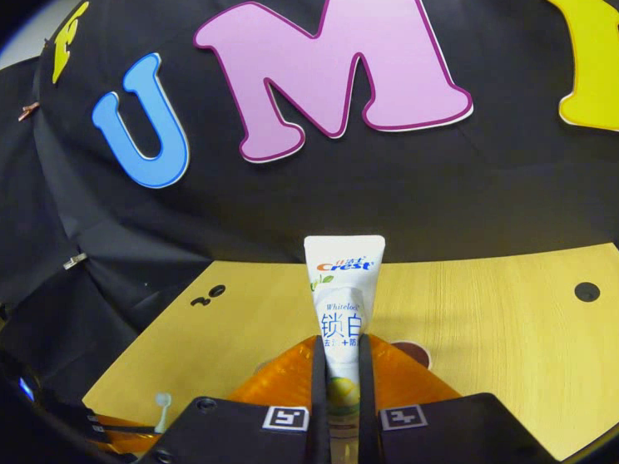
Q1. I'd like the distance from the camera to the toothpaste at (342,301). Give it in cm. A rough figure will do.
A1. 14 centimeters

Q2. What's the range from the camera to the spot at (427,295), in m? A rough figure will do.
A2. 0.44 meters

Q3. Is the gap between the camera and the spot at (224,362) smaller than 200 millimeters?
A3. no

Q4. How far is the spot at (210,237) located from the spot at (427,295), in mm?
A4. 543 millimeters

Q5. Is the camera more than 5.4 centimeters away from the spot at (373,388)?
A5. yes

